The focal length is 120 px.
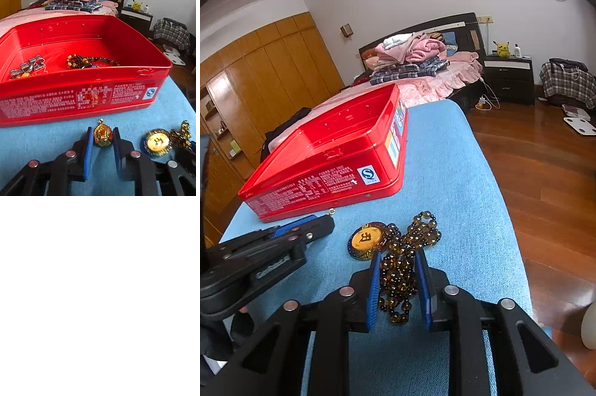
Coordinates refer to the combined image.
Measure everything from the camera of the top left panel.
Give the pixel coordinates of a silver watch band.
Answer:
[28,68]

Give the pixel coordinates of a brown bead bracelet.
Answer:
[90,61]

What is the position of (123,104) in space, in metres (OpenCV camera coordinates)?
(0.029, 0.007, 0.135)

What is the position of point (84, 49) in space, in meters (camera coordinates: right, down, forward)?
(-0.030, -0.107, 0.253)

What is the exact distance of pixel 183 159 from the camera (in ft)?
0.305

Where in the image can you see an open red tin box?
(66,98)

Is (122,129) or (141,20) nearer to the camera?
(122,129)

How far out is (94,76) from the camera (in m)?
0.096

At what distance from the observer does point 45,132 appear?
12.3cm

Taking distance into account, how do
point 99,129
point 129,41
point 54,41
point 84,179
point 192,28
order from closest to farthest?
1. point 84,179
2. point 99,129
3. point 129,41
4. point 54,41
5. point 192,28

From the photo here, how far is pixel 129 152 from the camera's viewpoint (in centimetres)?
8.1

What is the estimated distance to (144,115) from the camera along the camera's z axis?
5.81 inches

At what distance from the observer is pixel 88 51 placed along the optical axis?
0.809 feet

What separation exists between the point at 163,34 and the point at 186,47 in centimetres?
46.2

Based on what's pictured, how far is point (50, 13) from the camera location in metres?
0.872

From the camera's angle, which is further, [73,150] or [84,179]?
[73,150]

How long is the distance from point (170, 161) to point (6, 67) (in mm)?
280

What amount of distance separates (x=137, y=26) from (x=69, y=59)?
5.963ft

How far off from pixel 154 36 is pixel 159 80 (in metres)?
1.977

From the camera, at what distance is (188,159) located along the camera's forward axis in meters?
0.086

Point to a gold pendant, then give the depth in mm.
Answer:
(103, 135), 118 mm
